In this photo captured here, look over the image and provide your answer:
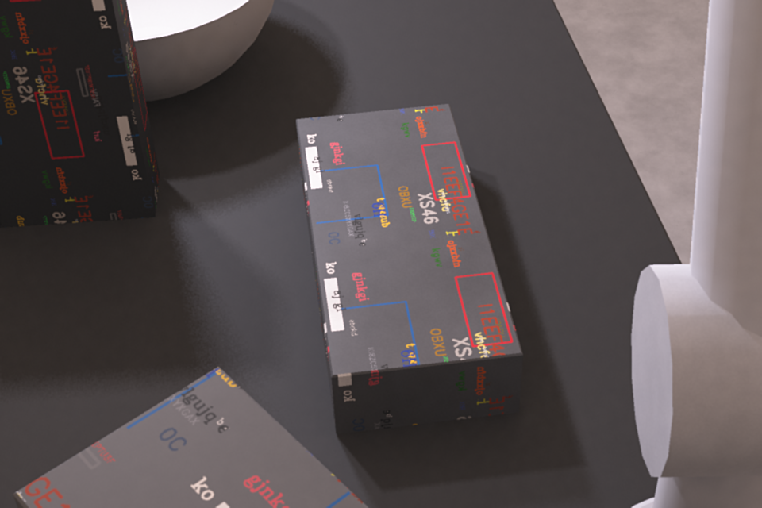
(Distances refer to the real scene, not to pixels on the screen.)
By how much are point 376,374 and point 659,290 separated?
0.647 ft

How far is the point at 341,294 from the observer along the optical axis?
0.584 meters

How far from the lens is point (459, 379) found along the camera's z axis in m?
0.560

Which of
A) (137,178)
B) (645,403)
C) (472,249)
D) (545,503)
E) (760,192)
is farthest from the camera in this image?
(137,178)

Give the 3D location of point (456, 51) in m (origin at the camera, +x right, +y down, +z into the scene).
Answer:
(0.048, -0.129, 0.800)

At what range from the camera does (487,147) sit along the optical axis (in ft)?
2.388

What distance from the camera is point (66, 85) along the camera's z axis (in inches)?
24.69

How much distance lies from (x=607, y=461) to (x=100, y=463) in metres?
0.305

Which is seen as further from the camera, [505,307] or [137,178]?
[137,178]

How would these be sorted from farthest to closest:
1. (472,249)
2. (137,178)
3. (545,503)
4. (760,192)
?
(137,178), (472,249), (545,503), (760,192)

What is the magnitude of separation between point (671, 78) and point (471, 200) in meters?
1.704

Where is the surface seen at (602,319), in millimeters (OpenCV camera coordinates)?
(110, 32, 624)

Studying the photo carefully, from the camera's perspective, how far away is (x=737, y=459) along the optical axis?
0.372 meters

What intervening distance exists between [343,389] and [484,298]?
80 mm

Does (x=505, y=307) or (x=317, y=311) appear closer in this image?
(x=505, y=307)

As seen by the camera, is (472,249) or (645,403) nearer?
(645,403)

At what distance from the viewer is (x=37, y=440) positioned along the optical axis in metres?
0.578

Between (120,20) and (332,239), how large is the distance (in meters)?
0.150

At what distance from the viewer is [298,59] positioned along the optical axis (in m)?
0.799

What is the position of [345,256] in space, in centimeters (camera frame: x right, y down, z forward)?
(-1.7, 0.1, 60.3)

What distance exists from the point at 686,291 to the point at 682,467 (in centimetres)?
5.3

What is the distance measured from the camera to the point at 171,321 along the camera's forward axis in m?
0.632

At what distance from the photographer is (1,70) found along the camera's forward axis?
61.9 cm
